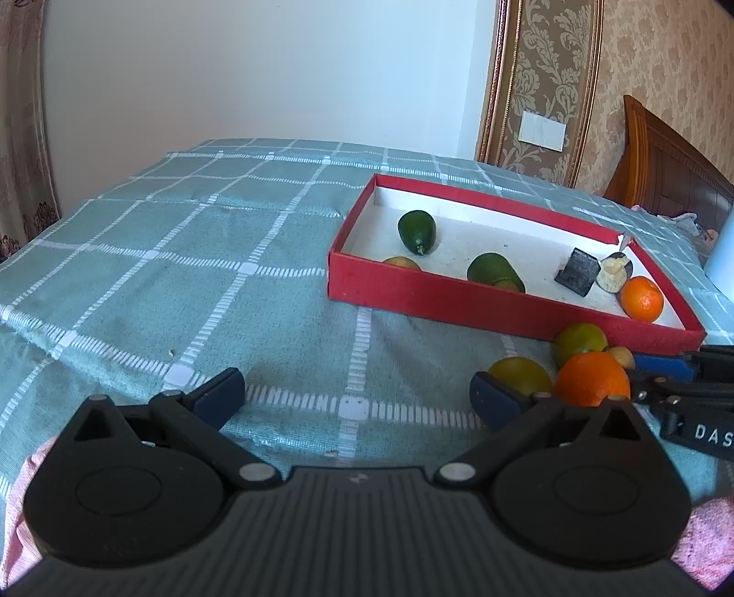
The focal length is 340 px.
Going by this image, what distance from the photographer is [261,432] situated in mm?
135

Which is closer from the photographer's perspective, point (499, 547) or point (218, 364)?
point (499, 547)

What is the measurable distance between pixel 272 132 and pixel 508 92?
631 millimetres

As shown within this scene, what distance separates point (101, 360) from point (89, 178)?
92.7cm

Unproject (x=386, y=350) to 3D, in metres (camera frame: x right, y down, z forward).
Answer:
(0.015, 0.033, 0.186)

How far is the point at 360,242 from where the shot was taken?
0.280 metres

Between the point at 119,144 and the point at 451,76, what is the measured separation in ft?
3.030

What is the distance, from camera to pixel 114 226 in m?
0.282

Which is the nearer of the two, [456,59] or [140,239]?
[140,239]

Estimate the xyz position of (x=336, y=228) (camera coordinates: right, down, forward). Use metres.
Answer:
(-0.020, -0.057, 0.308)

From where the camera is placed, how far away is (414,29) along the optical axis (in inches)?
26.95

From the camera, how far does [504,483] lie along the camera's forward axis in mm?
53

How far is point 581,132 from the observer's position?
82.5cm

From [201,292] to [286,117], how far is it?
723 millimetres

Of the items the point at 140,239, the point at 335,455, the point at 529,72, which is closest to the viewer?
the point at 335,455

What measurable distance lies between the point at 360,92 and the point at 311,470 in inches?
35.11

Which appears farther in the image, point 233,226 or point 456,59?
point 456,59

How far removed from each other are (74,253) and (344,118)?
73.8 cm

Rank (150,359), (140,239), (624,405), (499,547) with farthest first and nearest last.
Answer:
(140,239) → (150,359) → (624,405) → (499,547)

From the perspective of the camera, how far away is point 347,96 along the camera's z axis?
0.771m

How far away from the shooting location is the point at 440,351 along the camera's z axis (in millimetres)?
189

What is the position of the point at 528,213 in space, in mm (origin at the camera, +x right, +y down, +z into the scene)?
(187, -85, 335)

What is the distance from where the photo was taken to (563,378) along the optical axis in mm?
139
